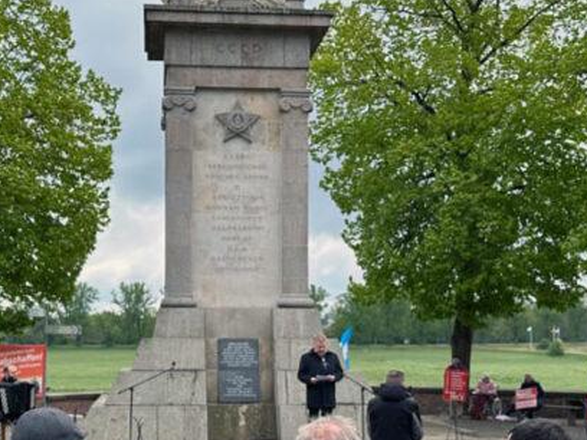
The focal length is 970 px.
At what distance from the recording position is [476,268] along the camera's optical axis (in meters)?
27.1

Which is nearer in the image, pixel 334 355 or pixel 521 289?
pixel 334 355

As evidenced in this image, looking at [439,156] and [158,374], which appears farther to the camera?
[439,156]

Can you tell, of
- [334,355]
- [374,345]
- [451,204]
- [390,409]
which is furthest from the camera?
[374,345]

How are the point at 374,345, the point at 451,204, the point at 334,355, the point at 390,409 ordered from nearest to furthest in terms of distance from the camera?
the point at 390,409
the point at 334,355
the point at 451,204
the point at 374,345

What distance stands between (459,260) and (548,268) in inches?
95.3

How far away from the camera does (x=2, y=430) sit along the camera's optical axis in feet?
58.5

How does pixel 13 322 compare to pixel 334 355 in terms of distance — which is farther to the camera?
pixel 13 322

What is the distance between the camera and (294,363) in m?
15.8

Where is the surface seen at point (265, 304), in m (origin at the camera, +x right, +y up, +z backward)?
(-0.48, -1.44, -16.48)

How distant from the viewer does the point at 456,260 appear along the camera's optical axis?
26896 mm

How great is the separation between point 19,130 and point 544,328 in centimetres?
4123

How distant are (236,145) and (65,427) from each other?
1305cm

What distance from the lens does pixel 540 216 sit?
26873 mm

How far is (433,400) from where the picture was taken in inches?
1298

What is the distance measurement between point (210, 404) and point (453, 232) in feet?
39.3

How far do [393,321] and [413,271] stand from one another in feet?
76.0

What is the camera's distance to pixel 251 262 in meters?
16.6

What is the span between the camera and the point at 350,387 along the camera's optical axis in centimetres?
1582

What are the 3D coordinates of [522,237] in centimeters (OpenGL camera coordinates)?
(631, -53, -2739)

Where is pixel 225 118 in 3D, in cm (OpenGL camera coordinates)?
(-119, 173, -1680)

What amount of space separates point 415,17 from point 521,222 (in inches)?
268

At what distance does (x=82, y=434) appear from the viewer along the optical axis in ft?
13.7
